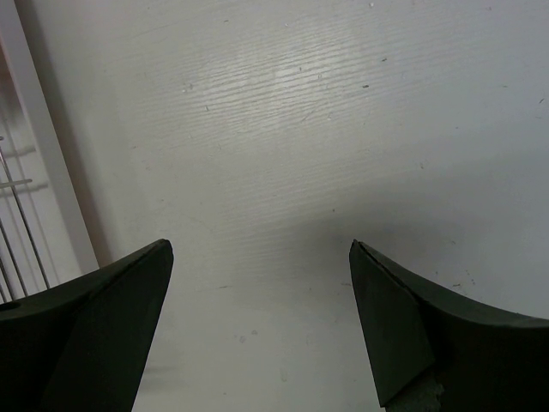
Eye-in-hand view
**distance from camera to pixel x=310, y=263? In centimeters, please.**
29.2

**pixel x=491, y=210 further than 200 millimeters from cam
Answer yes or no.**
yes

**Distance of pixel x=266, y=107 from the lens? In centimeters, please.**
26.8

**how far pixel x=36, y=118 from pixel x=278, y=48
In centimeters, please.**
20.2

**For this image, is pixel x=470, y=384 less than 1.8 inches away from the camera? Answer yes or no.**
no

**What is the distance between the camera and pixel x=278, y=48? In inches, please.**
10.1

